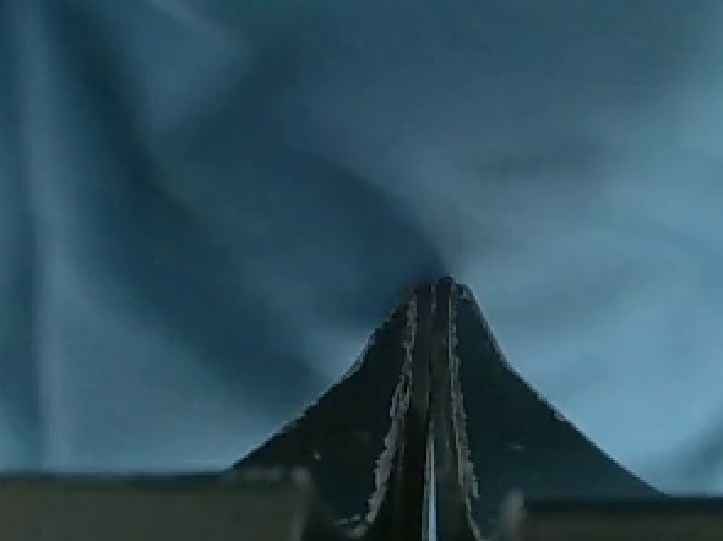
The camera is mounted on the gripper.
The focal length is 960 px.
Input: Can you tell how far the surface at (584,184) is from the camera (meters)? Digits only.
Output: 0.158
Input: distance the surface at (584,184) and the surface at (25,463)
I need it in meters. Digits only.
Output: 0.100
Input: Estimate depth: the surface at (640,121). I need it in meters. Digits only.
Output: 0.155
